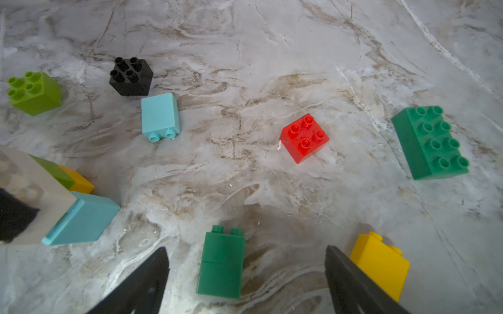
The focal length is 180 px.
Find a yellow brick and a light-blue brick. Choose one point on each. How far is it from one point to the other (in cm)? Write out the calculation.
Yellow brick: at (378, 258), depth: about 13.2 cm
Light-blue brick: at (159, 107), depth: about 17.8 cm
Offset in the image plane: about 22.0 cm
Depth offset = 17.8 - 13.2 = 4.6 cm
Distance = sqrt(offset in the image plane^2 + depth offset^2) = sqrt(22.0^2 + 4.6^2) = 22.5 cm
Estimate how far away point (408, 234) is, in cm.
15.2
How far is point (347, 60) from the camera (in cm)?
21.7
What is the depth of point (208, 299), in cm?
13.7
